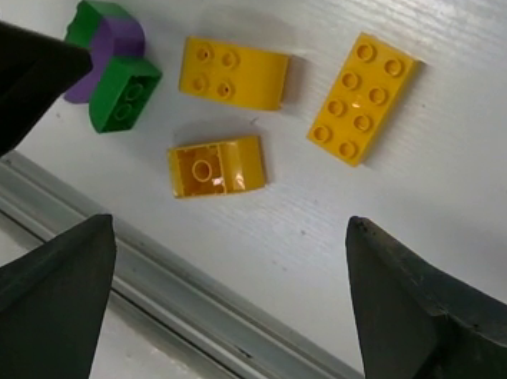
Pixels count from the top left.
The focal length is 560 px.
Horizontal position check: is the yellow lego at (375, 75) right or left of the yellow brick at (224, 168) in the image? Return JSON.
Answer:
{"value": "right"}
Which way, up or down in the image, would the yellow lego at (375, 75) have to slide to end up at the yellow brick at (224, 168)? Return JSON.
Answer:
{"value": "down"}
If the gripper's fingertips can go 0.09 m, is the green end brick at (125, 89) close enough to reach in a straight line? Return JSON.
Answer:
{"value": false}
To end up at the purple brick at (118, 36), should the yellow brick at (224, 168) be nudged left or right? Return JSON.
Answer:
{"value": "left"}
